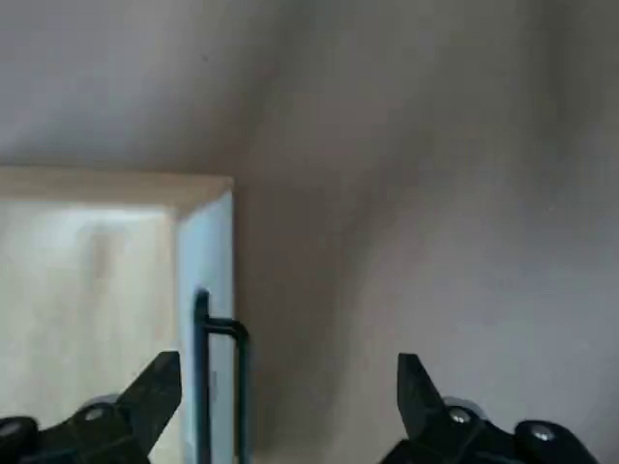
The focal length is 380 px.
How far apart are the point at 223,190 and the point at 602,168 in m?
0.383

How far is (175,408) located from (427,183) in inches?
12.65

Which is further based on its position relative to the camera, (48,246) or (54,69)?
(54,69)

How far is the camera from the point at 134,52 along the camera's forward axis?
1.145ft

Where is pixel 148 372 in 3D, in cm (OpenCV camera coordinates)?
(-5.3, 4.5, 12.3)

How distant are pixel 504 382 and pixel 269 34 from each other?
461 mm

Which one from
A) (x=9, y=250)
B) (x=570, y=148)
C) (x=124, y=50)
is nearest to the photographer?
(x=9, y=250)

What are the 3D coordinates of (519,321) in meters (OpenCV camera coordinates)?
(0.238, 0.096, 0.424)

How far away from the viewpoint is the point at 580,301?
0.420 m

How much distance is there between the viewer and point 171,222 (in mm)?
177

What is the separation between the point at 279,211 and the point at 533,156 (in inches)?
10.48

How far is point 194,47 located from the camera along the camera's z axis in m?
0.350

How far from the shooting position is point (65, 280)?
0.180m

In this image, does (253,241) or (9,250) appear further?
(253,241)

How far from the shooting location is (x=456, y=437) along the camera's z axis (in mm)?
88

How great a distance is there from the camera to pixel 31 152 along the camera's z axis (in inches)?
14.39

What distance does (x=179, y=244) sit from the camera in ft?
0.617

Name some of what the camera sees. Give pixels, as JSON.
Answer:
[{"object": "handle", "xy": [209, 330]}]
